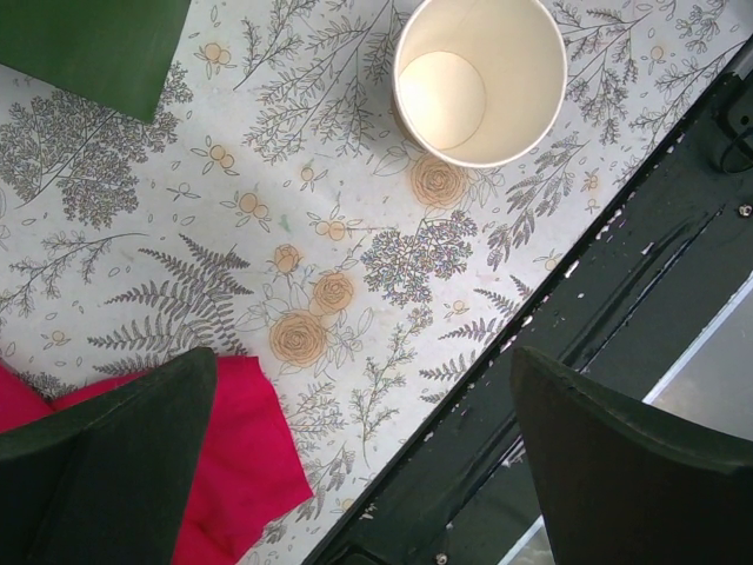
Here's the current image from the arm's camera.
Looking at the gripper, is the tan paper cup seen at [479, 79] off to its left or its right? Right for the tan paper cup seen at [479, 79].
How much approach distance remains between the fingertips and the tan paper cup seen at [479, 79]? 23.1 centimeters from the fingertips.
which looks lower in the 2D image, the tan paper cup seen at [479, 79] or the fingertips In the 2D image, the fingertips appear lower than the tan paper cup seen at [479, 79].
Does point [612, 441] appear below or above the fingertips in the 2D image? In the 2D image, point [612, 441] is below the fingertips.
